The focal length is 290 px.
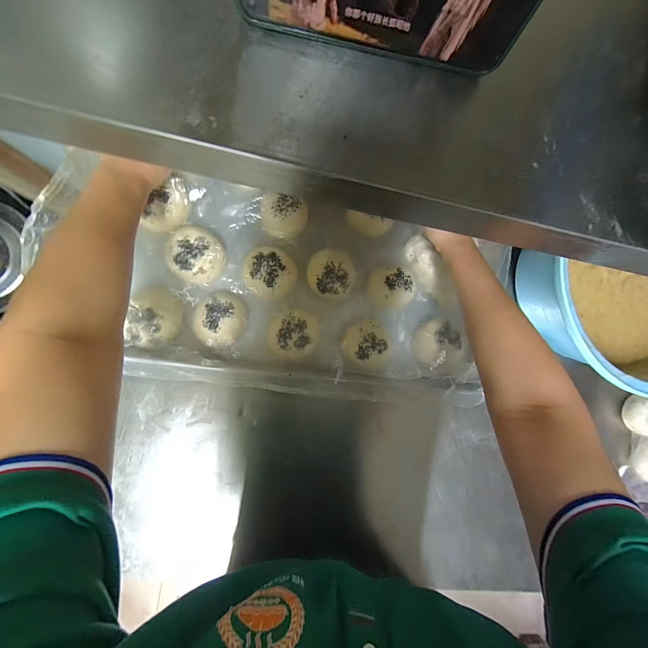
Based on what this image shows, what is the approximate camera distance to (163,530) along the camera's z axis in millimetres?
437

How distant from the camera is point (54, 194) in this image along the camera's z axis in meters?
0.31

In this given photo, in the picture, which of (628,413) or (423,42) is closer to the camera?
(423,42)

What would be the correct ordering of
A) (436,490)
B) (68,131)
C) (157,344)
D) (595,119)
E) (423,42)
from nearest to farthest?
(423,42) < (595,119) < (68,131) < (157,344) < (436,490)

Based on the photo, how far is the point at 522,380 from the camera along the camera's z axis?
0.930ft

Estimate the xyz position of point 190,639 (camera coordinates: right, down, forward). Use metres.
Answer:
(-0.075, 0.178, 0.161)

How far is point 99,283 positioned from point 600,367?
59.4 cm

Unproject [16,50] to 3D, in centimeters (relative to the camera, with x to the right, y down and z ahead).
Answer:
(-19.0, -17.0, 17.7)

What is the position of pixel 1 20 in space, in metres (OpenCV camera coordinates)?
(-0.187, -0.176, 0.167)

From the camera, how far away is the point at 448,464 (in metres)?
0.50

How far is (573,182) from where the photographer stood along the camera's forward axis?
0.684ft

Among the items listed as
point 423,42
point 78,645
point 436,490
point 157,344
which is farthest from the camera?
point 436,490

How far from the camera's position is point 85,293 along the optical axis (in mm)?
234

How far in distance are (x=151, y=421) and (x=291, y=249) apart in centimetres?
33.4

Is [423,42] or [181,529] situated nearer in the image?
[423,42]

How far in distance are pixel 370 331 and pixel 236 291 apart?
0.21m

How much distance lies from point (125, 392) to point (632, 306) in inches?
32.70

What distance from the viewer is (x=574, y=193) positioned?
208 millimetres

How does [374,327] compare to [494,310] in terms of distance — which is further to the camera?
[374,327]

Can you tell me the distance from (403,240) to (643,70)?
288 millimetres

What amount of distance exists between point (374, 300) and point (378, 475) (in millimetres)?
317

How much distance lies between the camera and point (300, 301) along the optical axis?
450mm

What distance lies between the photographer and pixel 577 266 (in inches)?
18.50
